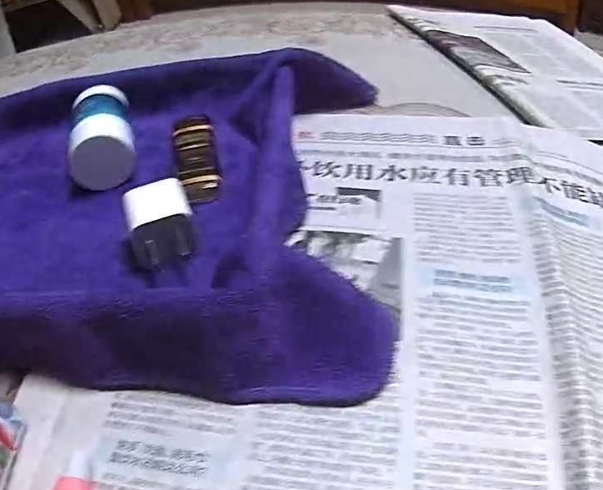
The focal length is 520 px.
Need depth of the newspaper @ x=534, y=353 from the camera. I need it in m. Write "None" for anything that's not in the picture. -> 0.184 meters
